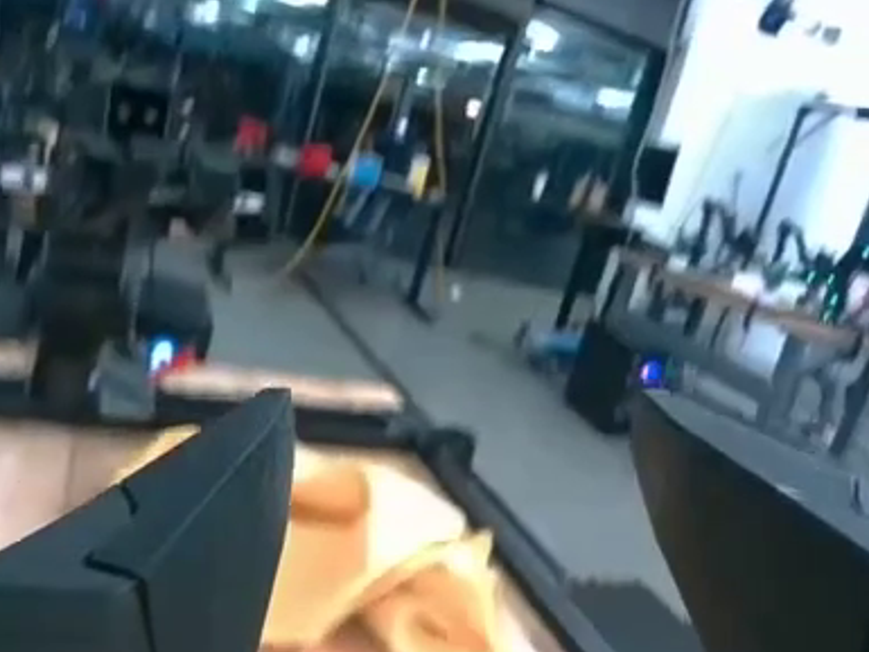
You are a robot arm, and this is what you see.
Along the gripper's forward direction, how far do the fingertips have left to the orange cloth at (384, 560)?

30.3 cm.

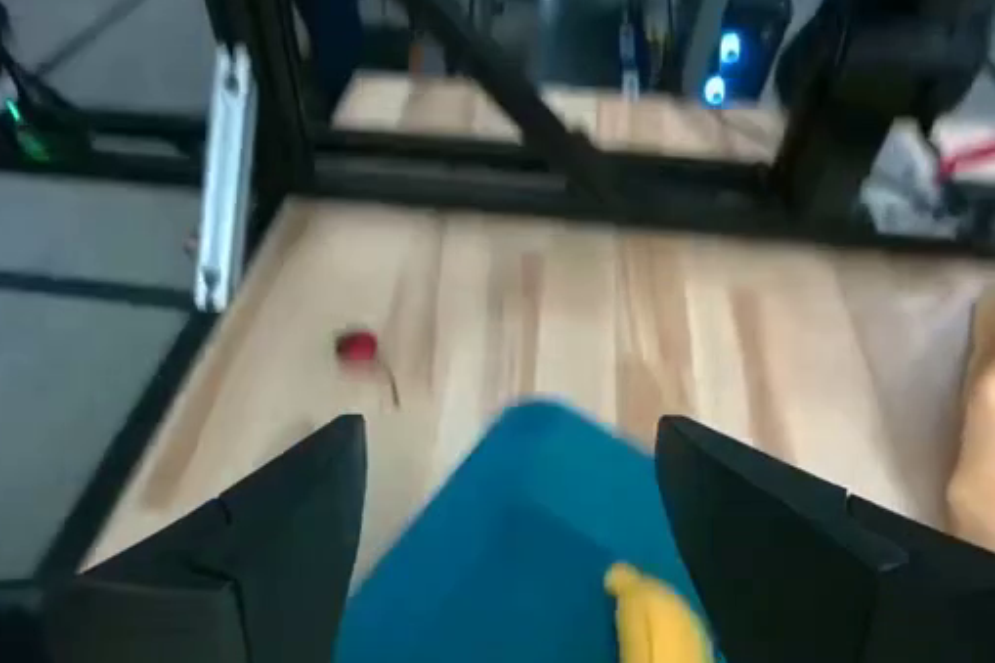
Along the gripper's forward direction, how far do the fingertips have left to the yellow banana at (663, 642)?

7.8 cm.

